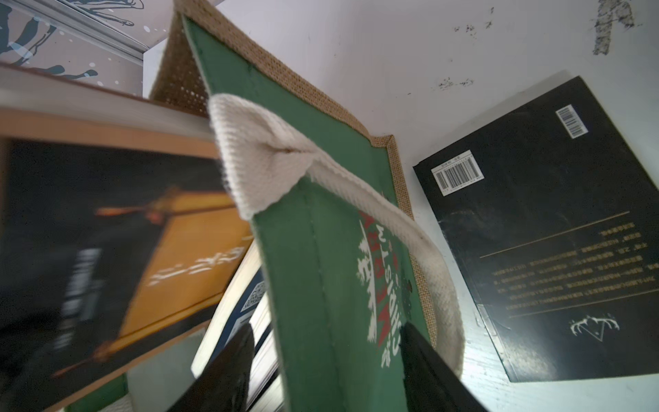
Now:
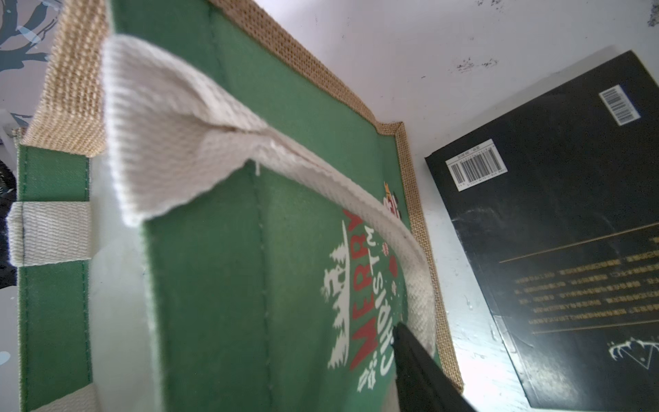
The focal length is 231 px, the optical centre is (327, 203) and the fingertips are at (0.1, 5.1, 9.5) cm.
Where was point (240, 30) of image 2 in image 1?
[267, 77]
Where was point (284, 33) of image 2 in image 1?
[295, 75]
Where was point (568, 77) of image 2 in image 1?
[531, 97]
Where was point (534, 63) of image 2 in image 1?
[503, 83]
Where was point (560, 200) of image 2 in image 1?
[528, 202]
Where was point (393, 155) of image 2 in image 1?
[386, 164]
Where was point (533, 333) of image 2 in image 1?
[510, 317]
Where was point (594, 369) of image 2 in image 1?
[559, 344]
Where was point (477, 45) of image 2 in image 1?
[455, 65]
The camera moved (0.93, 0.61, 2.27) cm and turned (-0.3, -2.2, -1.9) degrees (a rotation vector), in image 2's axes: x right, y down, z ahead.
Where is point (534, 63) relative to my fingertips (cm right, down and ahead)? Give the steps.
Same point in image 1: (503, 83)
Lens distortion: small
With the camera's turn undone = (503, 83) rotated by (0.3, 2.2, 1.9) degrees = (522, 84)
Disparity in y = 84 - 63 = 21 px
Pixels from centre = 84 - 203 = -119 px
Depth = (focal length × move down - pixels from centre × move ahead) / disparity = (231 × 0.61 - (-119) × 2.27) / 21 = (140.91 - (-270.13)) / 21 = 411.04 / 21 = 19.6 cm
Right of the camera ≈ 17.6 cm
Down from the camera ≈ -11.1 cm
From the fingertips = (right, down, depth) - fingertips = (17.6, -11.1, 19.6) - (0.1, 5.1, 9.5) = (17.5, -16.2, 10.1) cm
Would closing now pinch that exact spot? no
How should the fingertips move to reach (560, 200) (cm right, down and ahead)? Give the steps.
Same point in image 1: (528, 202)
Lens distortion: small
With the camera's turn undone = (528, 202) rotated by (0.3, 2.2, 1.9) degrees = (544, 208)
Disparity in x = 544 - 560 = -16 px
Pixels from centre = 544 - 327 = 217 px
Depth = (focal length × move right - pixels from centre × move ahead) / disparity = (231 × 0.93 - 217 × 2.27) / (-16) = (214.83 - 492.59) / (-16) = -277.76 / (-16) = 17.4 cm
Right of the camera = (x - centre x) × depth / focal length = (560 - 327) × 17.4 / 231 = 17.6 cm
Down from the camera = (y - centre y) × depth / focal length = (200 - 203) × 17.4 / 231 = -0.2 cm
From the fingertips = (right, down, depth) - fingertips = (17.6, -0.2, 17.4) - (0.1, 5.1, 9.5) = (17.5, -5.3, 7.9) cm
Would closing now pinch that exact spot? no
